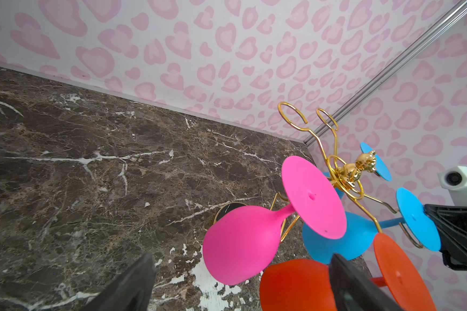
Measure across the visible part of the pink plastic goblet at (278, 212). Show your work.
Physical span ~ 18.0 cm
Opposite edges: (202, 247), (333, 188)
Span in pixels = sqrt((333 - 202)**2 + (247 - 188)**2) = 144 px
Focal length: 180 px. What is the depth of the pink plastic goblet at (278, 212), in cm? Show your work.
Distance = focal length * physical span / span in pixels = 180 * 18.0 / 144 = 22.5 cm
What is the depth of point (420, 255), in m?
0.619
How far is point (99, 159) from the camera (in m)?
0.375
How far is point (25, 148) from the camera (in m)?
0.321
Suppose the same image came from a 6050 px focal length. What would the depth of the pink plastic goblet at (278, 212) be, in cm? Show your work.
Distance = focal length * physical span / span in pixels = 6050 * 18.0 / 144 = 756.2 cm
